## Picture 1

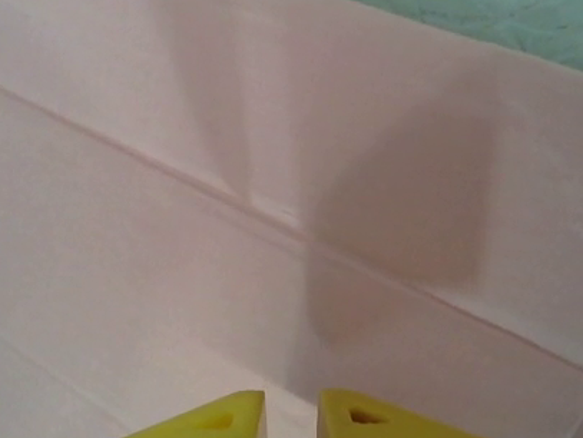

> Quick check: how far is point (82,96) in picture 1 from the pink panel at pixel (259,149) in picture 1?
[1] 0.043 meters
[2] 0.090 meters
[1] 0.043 meters
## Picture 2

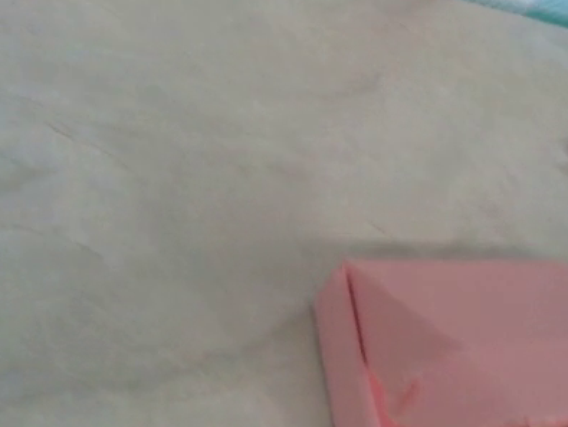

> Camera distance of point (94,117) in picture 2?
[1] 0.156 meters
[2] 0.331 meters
[2] 0.331 meters
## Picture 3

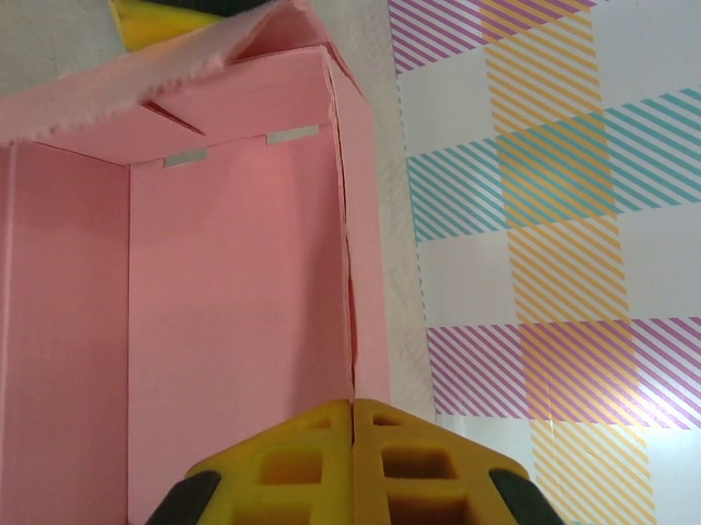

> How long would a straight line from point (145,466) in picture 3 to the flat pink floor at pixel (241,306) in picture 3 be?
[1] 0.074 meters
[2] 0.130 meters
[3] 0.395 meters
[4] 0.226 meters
[1] 0.074 meters
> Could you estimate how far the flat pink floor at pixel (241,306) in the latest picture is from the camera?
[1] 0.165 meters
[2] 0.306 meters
[1] 0.165 meters
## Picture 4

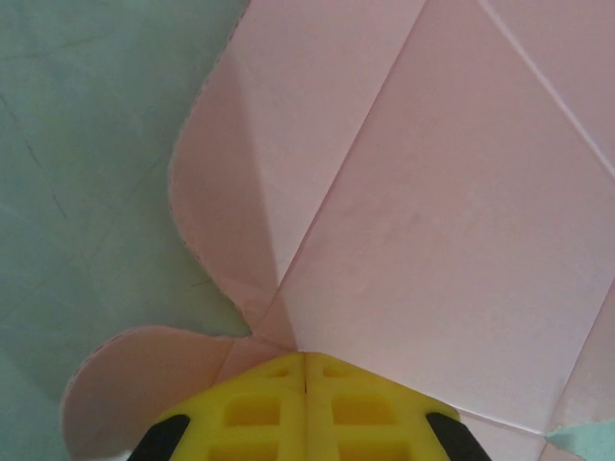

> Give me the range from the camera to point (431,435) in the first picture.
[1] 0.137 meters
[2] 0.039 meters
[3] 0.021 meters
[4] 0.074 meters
[4] 0.074 meters
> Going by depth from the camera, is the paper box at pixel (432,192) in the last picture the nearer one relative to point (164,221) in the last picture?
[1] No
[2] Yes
[1] No
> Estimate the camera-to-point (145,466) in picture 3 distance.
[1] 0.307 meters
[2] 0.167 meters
[2] 0.167 meters
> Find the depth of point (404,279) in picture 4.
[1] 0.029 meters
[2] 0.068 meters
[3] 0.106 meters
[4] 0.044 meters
[3] 0.106 meters
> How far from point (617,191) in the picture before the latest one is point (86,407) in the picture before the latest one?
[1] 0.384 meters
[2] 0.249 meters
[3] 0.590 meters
[1] 0.384 meters
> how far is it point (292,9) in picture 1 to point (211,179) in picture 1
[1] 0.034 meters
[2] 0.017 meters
[1] 0.034 meters
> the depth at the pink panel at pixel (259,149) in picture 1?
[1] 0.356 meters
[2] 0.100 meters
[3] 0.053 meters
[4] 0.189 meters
[2] 0.100 meters
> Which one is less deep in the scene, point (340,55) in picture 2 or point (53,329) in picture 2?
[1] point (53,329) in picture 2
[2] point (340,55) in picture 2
[1] point (53,329) in picture 2
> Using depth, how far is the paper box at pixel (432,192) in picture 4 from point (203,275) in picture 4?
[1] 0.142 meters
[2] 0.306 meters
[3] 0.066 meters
[3] 0.066 meters
